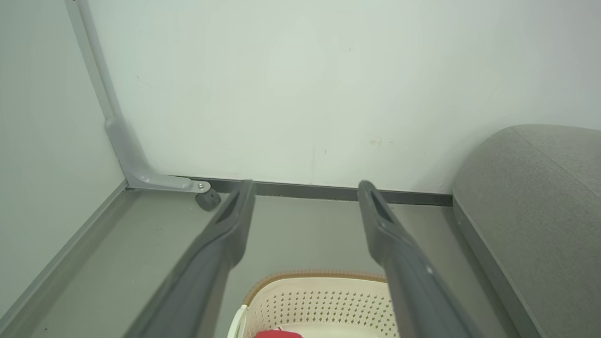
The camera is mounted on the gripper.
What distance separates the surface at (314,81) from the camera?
59.3cm
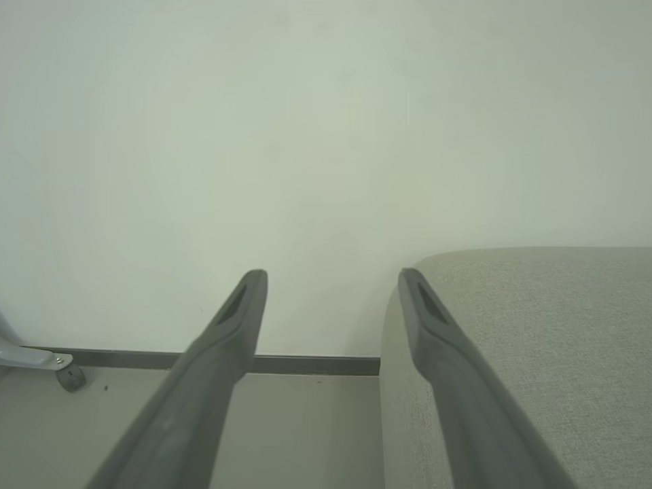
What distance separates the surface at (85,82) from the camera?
51.2cm
